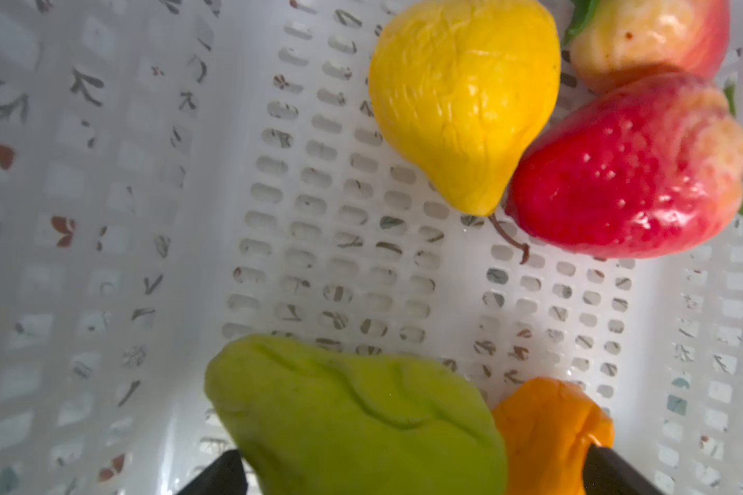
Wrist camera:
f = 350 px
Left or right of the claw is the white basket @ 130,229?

Left.

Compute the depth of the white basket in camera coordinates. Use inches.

Roughly 3.8 inches.

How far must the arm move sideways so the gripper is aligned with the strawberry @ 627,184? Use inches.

Right by 2.8 inches.

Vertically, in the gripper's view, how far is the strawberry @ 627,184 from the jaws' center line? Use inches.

Up by 2.4 inches.

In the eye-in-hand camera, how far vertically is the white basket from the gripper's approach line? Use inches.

Up by 2.1 inches.

